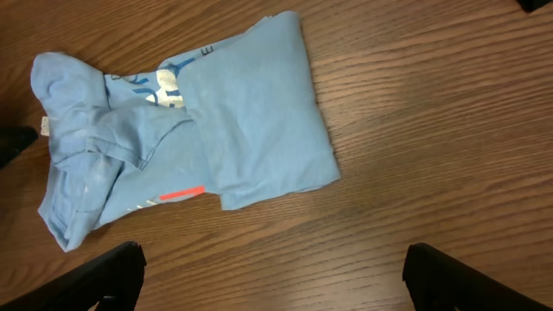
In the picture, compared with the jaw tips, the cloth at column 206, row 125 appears higher.
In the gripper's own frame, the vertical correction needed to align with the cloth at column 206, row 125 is 25 mm down.
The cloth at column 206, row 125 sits 298 mm from the camera.
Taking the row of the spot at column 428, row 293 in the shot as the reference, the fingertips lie above it.
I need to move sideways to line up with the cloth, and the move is 74 mm to the left.
